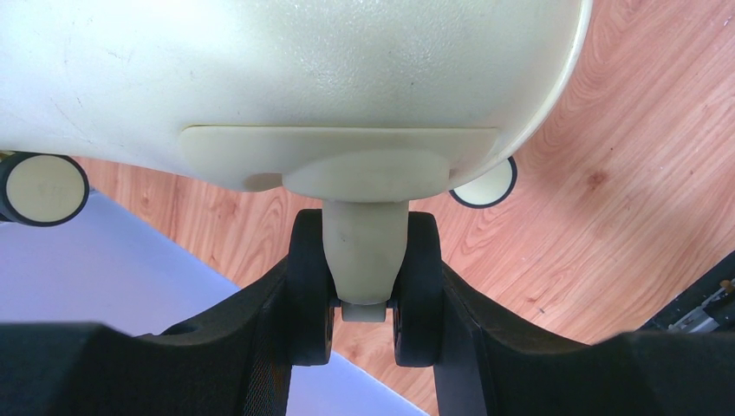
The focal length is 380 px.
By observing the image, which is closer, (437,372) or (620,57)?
(437,372)

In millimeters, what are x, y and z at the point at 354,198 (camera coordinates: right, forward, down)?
(-4, 82, -3)

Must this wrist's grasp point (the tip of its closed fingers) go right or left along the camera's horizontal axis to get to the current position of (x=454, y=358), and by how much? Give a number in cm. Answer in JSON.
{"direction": "right", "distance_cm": 2.1}

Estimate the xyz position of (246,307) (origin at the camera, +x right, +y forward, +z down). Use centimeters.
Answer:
(-3.1, 9.0, 2.3)

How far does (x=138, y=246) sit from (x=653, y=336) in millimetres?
641

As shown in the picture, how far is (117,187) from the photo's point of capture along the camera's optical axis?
1.700ft

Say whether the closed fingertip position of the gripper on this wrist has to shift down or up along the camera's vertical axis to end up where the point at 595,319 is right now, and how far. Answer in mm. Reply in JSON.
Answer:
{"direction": "down", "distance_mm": 83}

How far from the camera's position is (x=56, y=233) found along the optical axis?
51.0cm

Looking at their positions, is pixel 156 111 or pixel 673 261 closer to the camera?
pixel 156 111

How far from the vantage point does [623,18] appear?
264mm

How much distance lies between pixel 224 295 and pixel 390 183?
53.1 cm

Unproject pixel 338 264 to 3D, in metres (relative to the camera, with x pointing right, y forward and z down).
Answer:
(-0.010, 0.102, 0.014)

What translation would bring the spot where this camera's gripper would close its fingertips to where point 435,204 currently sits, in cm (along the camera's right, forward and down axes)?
(6.1, 21.6, -2.6)

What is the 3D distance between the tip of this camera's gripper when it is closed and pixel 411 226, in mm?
38

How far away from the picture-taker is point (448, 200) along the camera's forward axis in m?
0.36

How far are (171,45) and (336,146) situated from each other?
32 mm

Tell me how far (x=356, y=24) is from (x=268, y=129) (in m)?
0.03

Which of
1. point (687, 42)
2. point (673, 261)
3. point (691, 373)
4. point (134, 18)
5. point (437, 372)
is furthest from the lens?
point (673, 261)

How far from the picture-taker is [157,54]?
2.42 inches

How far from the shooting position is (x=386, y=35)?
6.0 cm

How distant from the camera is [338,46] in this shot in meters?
0.06

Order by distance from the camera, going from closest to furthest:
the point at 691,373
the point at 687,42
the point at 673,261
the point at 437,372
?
the point at 691,373, the point at 437,372, the point at 687,42, the point at 673,261

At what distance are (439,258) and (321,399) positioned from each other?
1.452 feet

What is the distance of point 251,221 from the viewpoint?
45.5cm

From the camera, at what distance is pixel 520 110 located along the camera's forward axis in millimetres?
76

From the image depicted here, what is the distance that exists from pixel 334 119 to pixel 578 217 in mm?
315

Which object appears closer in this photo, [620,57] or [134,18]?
[134,18]
